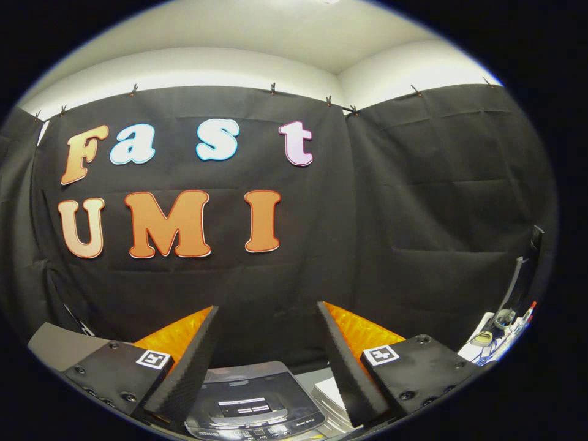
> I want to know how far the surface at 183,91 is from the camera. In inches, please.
Its depth is about 30.4 in.
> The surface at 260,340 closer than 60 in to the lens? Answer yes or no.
Yes.
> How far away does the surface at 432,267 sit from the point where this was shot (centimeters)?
The depth is 80.5 cm.
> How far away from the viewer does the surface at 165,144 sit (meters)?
Its depth is about 0.750 m.
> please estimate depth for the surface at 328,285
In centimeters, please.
Looks like 105.5 cm.
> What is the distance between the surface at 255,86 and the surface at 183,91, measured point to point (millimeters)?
approx 497 mm
